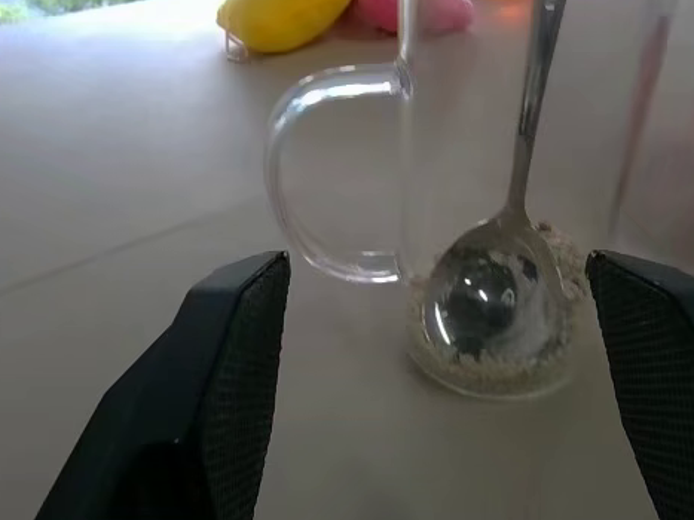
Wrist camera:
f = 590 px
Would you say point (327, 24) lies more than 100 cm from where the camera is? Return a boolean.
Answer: False
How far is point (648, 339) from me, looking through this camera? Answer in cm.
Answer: 7.9
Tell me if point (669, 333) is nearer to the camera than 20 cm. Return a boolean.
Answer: True
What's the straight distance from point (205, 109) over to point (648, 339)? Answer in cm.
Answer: 31.2
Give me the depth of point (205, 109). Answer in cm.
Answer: 34.9
